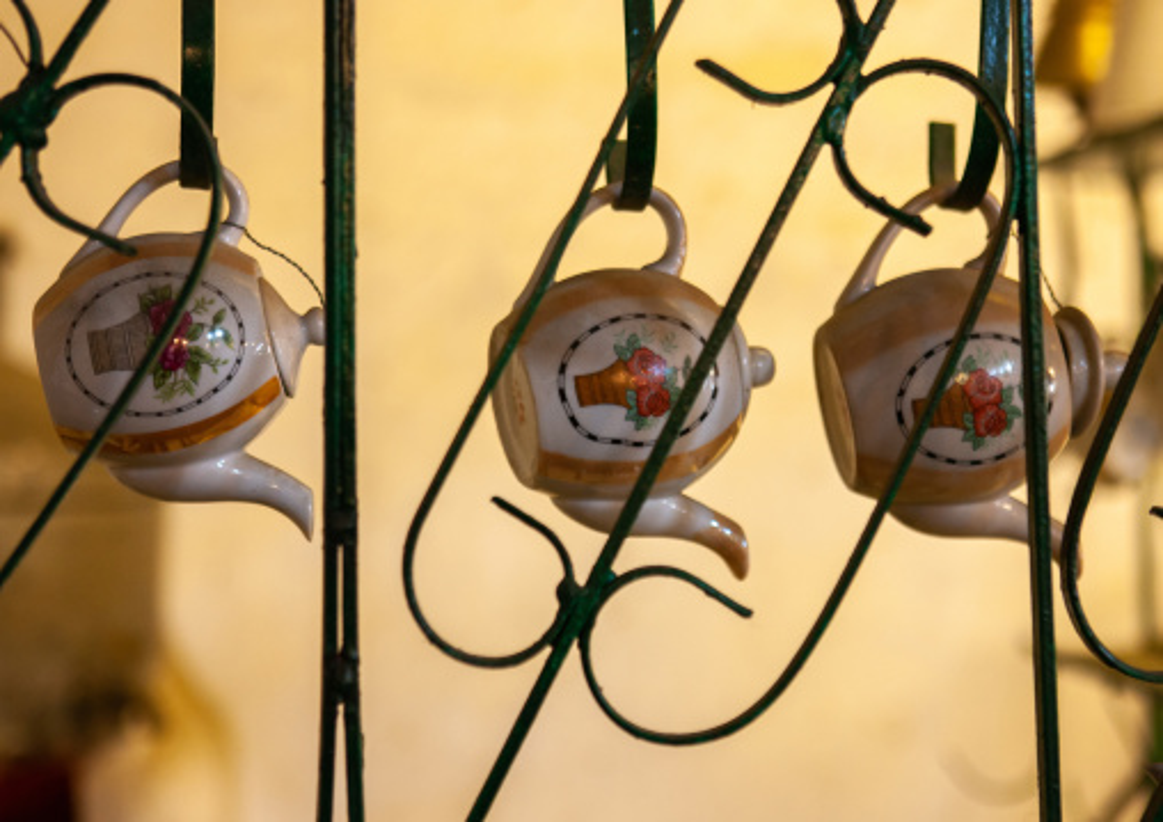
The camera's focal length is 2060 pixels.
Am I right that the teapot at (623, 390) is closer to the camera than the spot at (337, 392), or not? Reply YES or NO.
NO
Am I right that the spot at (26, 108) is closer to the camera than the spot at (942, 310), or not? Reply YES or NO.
YES
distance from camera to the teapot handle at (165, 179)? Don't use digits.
ninety-six centimetres
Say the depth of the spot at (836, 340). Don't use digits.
ninety-nine centimetres
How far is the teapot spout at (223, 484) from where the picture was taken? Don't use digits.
ninety-seven centimetres
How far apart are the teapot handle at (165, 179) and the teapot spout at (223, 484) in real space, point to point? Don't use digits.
fourteen centimetres
